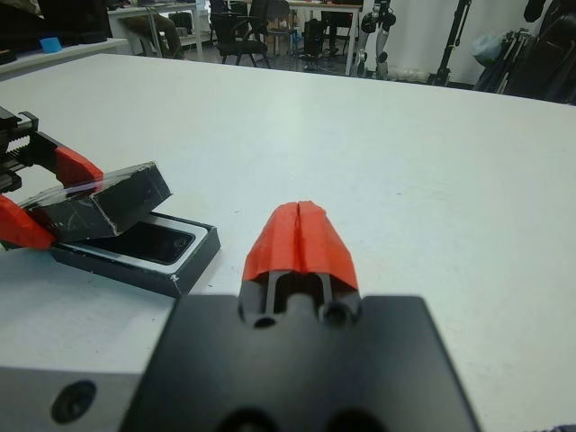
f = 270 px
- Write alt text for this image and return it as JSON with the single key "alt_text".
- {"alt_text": "Wrist-camera view of a white table where a robot gripper at the left lifts the lid off a small black box, with chairs and equipment in the background."}
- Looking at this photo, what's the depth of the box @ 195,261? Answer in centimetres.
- 16.7 cm
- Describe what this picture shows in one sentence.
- A gripper with red-covered fingers points out over a white table, while another gripper at the left holds the lid of a black box that has a phone-like item inside.
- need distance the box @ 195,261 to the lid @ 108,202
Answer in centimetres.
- 5.6 cm
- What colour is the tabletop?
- The tabletop is white.
